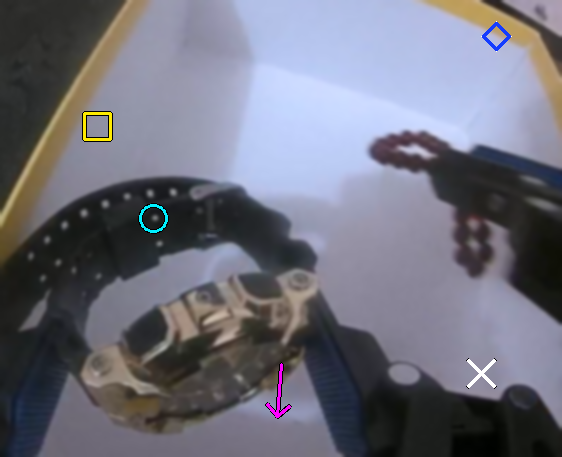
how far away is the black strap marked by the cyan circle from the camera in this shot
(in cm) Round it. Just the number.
12
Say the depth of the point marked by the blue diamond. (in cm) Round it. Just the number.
25
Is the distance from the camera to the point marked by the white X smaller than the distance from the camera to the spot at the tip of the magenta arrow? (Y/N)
N.
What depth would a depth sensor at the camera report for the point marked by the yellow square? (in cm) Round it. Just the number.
15
